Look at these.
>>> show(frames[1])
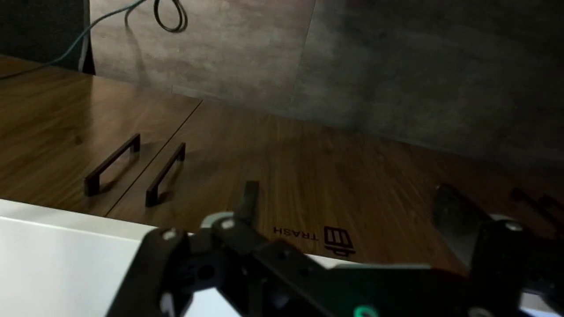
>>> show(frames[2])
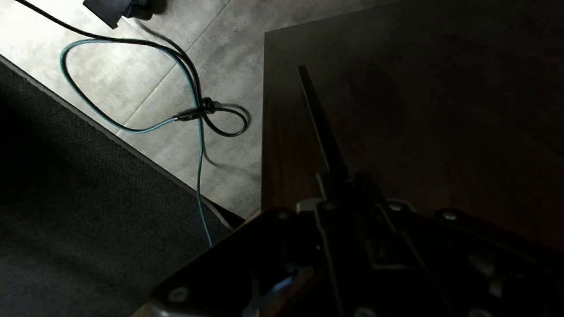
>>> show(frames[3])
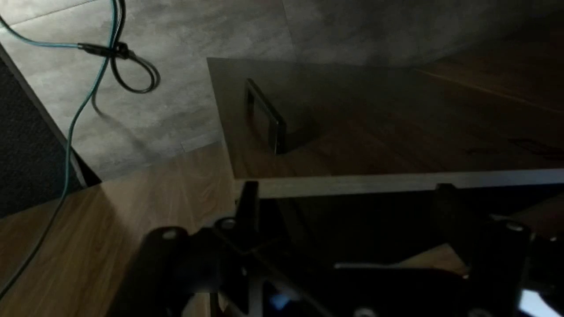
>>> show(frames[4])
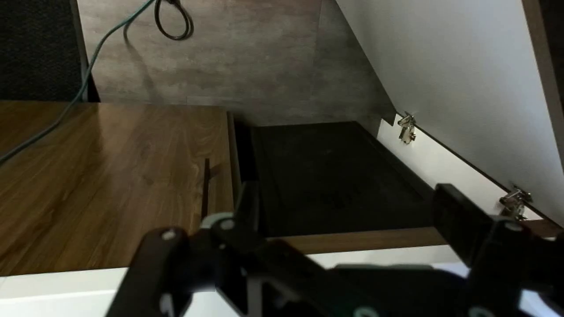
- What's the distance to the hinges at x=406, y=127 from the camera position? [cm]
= 107.4
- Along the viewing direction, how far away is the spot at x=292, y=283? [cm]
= 8.1
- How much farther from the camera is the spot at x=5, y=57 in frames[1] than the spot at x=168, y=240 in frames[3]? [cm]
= 103.5
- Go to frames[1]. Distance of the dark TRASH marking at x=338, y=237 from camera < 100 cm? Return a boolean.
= true
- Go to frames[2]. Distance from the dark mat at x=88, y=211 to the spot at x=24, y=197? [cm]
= 18.9
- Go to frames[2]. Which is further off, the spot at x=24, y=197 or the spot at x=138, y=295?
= spot at x=138, y=295
